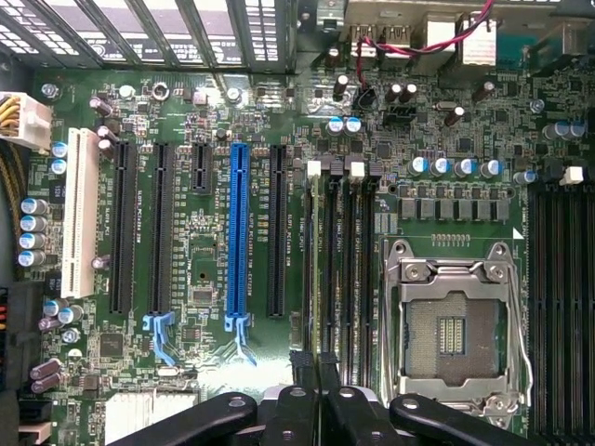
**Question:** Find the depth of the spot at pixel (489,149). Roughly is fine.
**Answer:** Around 21 centimetres.

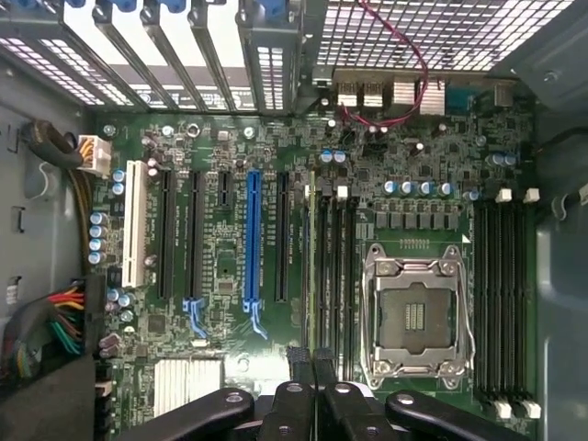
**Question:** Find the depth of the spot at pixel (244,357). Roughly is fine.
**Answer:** Around 26 centimetres.

